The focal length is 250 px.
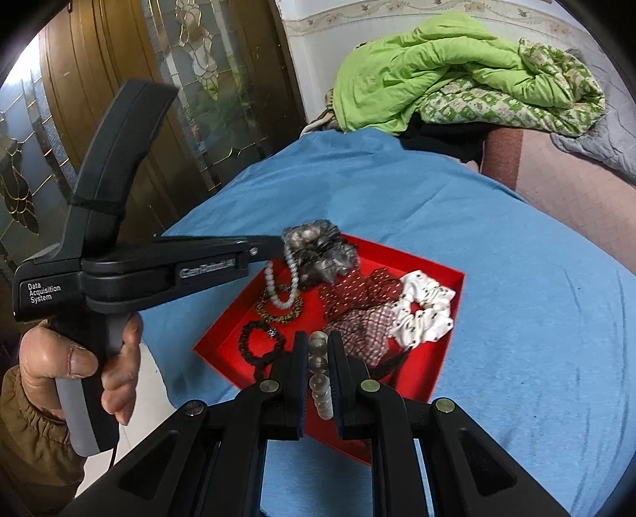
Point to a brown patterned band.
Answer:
[278,314]

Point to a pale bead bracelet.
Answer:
(283,292)

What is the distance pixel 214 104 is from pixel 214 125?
9.3 centimetres

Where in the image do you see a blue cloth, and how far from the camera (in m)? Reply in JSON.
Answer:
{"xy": [517, 318], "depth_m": 0.229}

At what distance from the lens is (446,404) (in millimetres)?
64

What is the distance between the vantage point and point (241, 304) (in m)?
0.29

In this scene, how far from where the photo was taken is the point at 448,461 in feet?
0.14

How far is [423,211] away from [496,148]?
322 millimetres

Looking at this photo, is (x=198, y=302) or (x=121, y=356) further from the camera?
(x=198, y=302)

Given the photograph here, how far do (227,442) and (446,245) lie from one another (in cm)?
37.1

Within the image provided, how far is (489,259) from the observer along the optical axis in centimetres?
30.0

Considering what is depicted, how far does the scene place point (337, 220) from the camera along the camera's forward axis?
405 millimetres

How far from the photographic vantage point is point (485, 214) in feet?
1.21

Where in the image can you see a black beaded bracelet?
[260, 342]

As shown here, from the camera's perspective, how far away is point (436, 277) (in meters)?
0.28

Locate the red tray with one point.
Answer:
(445, 286)

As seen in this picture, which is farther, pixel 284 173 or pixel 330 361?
pixel 284 173

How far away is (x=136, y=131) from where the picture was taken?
6.7cm

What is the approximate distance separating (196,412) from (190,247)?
6.2 centimetres

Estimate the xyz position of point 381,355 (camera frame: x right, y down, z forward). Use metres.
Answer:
(0.058, 0.071, 0.195)

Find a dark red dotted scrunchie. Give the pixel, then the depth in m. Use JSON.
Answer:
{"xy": [357, 292], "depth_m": 0.234}

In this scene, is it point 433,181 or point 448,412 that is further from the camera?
point 433,181

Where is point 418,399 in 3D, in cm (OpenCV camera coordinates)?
(10.1, 12.1, 19.6)
